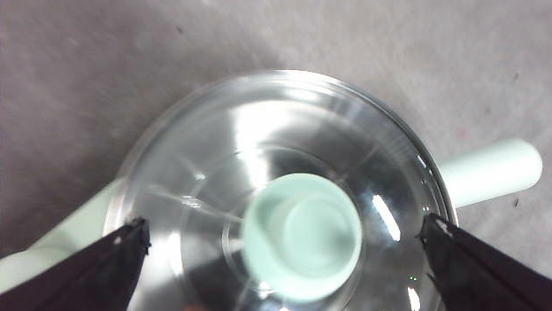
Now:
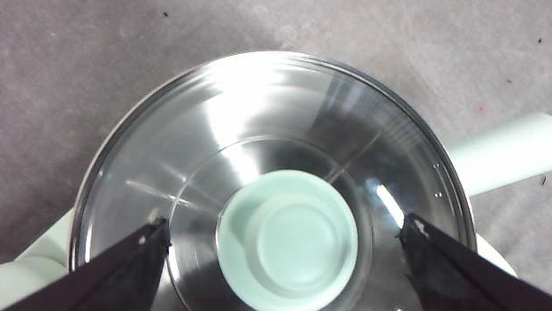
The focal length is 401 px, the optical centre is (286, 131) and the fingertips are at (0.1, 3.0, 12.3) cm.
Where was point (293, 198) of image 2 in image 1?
[313, 194]
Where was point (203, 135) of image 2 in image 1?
[223, 141]
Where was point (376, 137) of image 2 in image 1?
[374, 151]
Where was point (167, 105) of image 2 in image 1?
[197, 113]
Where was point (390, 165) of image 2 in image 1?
[385, 176]
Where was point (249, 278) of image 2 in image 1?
[271, 264]
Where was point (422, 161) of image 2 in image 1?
[414, 174]
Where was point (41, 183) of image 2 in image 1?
[51, 180]
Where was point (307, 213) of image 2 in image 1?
[326, 208]
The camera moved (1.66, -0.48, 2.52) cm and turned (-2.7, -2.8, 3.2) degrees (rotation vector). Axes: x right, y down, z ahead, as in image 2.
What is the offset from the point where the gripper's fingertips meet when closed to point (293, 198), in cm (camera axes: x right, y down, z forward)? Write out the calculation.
Match in image 1: (313, 194)
Lens distortion: small
With the camera's turn undone = (313, 194) rotated by (2.7, 2.8, -3.2) degrees = (335, 173)
Disparity in x = 335 − 293 = 42 px
Pixels from centre = 335 − 286 = 49 px
Depth = (focal length × move right − pixels from centre × move ahead) / disparity = (401 × 1.66 − 49 × 2.52) / 42 = (665.66 − 123.48) / 42 = 542.18 / 42 = 12.9 cm
Right of the camera = (x − centre x) × depth / focal length = (293 − 286) × 12.9 / 401 = 0.2 cm
Down from the camera = (y − centre y) × depth / focal length = (198 − 131) × 12.9 / 401 = 2.2 cm
Offset = (right, down, depth) − fingertips = (0.2, 2.2, 12.9) − (0.1, 3.0, 12.3) = (0.1, -0.8, 0.6) cm
Would the fingertips close on that exact spot? maybe
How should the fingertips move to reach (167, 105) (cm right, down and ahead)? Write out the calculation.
Match in image 1: (197, 113)
Lens distortion: small
With the camera's turn undone = (197, 113) rotated by (2.7, 2.8, -3.2) degrees = (216, 99)
Disparity in x = 216 − 167 = 49 px
Pixels from centre = 216 − 286 = -70 px
Depth = (focal length × move right − pixels from centre × move ahead) / disparity = (401 × 1.66 − (-70) × 2.52) / 49 = (665.66 − (-176.4)) / 49 = 842.06 / 49 = 17.2 cm
Right of the camera = (x − centre x) × depth / focal length = (167 − 286) × 17.2 / 401 = -5.1 cm
Down from the camera = (y − centre y) × depth / focal length = (105 − 131) × 17.2 / 401 = -1.1 cm
Offset = (right, down, depth) − fingertips = (-5.1, -1.1, 17.2) − (0.1, 3.0, 12.3) = (-5.2, -4.1, 4.9) cm
Would the fingertips close on that exact spot? no
